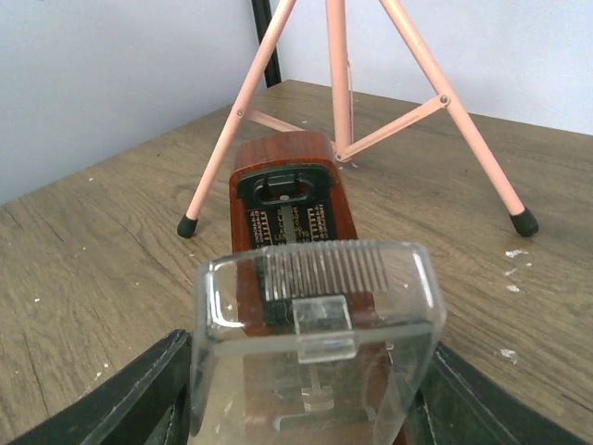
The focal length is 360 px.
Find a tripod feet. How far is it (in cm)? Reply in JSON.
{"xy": [525, 224], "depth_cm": 34.4}
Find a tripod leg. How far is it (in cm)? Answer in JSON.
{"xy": [186, 227], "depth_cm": 41.4}
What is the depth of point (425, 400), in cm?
7.9
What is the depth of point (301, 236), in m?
0.131
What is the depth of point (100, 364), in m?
0.304
